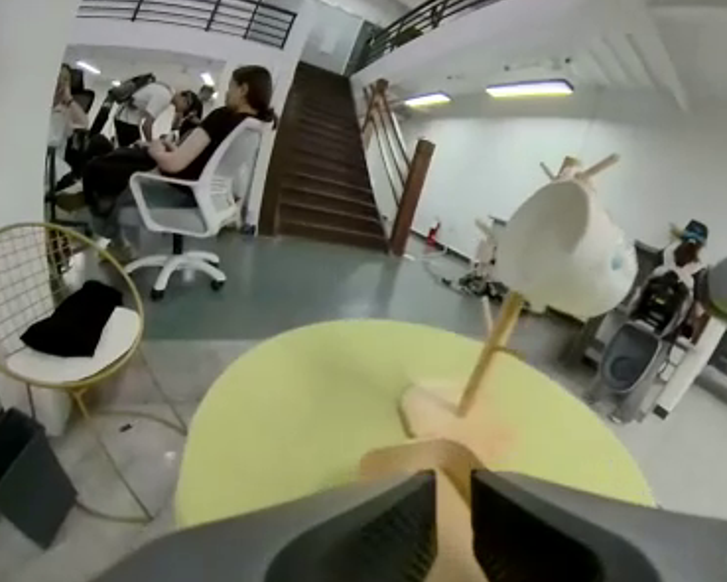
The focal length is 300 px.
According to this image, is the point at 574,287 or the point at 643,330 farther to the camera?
the point at 643,330

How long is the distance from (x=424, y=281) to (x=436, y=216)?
2444 millimetres

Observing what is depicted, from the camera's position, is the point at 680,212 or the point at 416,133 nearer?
the point at 680,212

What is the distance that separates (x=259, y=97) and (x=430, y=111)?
4812mm

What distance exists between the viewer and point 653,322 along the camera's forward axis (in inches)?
46.36

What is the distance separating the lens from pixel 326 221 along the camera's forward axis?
3209 millimetres

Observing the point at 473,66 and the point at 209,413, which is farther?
the point at 473,66

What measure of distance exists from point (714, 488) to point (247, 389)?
2.799 m

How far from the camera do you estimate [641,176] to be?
1896 mm

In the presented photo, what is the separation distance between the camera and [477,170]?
391.6 centimetres

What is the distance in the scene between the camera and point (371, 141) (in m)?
4.689

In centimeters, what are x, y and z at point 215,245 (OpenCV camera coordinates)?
(-108.4, -33.8, 222.7)

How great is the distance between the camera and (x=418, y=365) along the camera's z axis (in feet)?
1.522

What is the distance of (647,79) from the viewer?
1.682m

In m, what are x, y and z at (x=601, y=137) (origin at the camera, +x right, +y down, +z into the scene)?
(2.282, -1.714, 2.269)

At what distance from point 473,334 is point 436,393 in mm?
1567

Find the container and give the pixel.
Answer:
(452, 571)

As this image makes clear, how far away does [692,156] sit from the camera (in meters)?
1.459
